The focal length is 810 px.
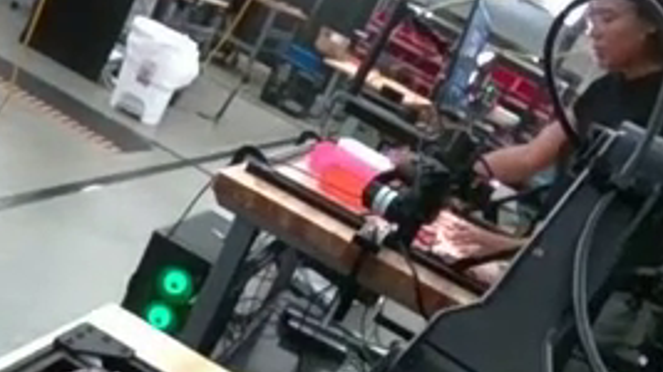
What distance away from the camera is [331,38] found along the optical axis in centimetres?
594.1

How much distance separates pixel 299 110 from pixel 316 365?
3466 millimetres

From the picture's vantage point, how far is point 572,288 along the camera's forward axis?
410 millimetres

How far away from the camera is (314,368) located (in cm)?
280.6

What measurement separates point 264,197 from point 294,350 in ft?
3.930

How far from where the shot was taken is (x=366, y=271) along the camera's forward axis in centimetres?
170.3

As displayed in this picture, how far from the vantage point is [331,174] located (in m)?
2.066

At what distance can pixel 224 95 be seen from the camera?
6.128m

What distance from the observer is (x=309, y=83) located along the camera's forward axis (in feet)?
19.778

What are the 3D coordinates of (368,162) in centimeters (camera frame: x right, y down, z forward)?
(10.4, -6.3, 232.4)

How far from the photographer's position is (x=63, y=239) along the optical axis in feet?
10.639

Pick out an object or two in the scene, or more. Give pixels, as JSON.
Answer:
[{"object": "person", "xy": [626, 58]}]

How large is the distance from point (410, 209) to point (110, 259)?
1.837m

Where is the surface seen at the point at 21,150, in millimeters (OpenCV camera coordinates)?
(-1545, -179, 3984)

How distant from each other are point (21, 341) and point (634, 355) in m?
1.744

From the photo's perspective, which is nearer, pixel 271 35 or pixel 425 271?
pixel 425 271
